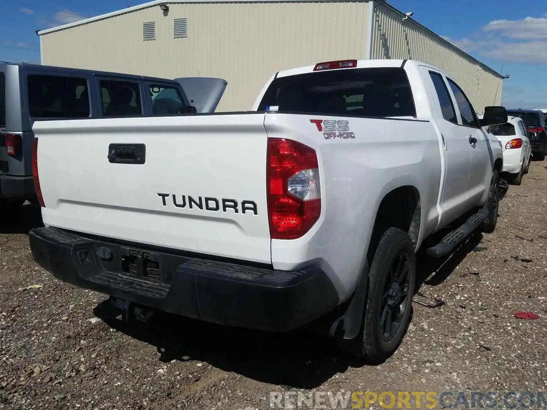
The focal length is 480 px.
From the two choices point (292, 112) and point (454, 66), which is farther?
point (454, 66)

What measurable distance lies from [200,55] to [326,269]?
15890mm

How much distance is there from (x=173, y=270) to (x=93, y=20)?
67.9 ft

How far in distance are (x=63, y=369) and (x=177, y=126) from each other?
5.86 feet

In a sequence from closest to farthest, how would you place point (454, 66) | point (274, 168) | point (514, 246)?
point (274, 168) < point (514, 246) < point (454, 66)

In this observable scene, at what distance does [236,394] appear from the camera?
9.08 feet

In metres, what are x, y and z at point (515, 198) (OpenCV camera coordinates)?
(4.71, -0.12, 9.26)

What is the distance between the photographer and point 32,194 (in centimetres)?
547

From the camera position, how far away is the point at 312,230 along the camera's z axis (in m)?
2.20

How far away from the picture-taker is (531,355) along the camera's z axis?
3.19 m

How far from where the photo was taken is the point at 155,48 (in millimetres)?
18087

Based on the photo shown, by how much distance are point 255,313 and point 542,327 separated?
2619mm

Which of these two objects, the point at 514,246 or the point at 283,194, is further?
the point at 514,246

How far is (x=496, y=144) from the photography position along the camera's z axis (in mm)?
5999

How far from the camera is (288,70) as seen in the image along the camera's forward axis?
15.0ft

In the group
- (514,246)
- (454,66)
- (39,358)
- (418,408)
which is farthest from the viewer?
(454,66)

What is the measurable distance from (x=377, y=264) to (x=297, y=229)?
0.80 m

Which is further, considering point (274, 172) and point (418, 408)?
point (418, 408)

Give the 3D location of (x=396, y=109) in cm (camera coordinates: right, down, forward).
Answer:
(101, -79, 392)

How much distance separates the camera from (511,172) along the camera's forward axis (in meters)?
11.0

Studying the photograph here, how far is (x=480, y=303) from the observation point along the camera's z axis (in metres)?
4.07

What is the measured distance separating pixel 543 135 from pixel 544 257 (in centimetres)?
1323

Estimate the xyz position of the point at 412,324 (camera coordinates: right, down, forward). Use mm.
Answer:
(1069, 918, 3664)
